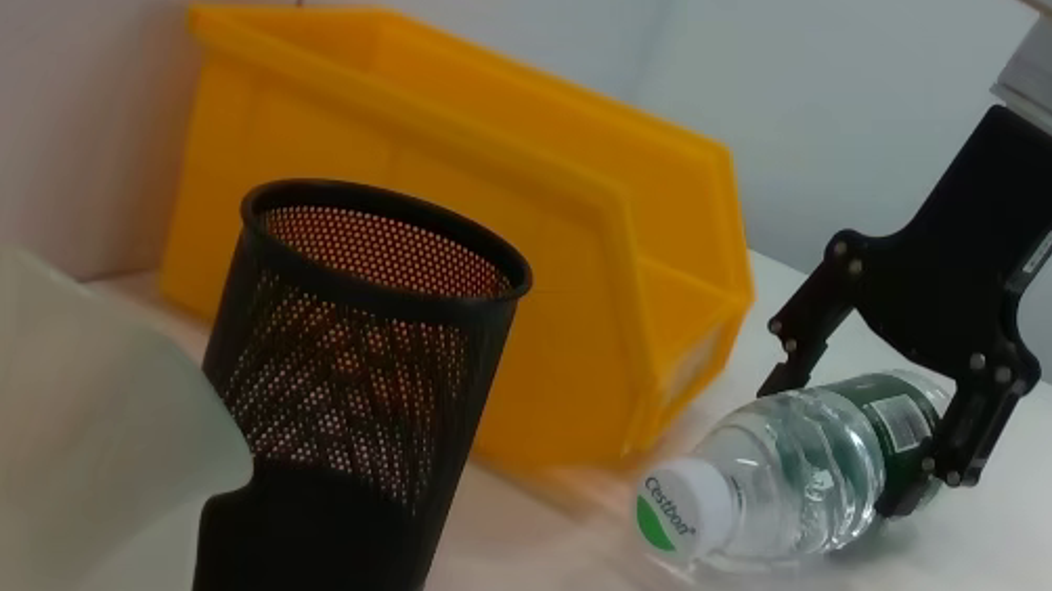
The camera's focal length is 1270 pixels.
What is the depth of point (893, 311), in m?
0.477
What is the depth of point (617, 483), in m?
0.493
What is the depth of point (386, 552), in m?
0.356
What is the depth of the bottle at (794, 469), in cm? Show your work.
Physical size ≈ 6.0 cm
Opposite edges: (778, 395), (814, 558)
Size in pixels = √((814 − 778)² + (558 − 395)²) = 167 px
Depth = focal length × physical size ÷ size in pixels = 1270 × 6.0 ÷ 167 = 45.6 cm
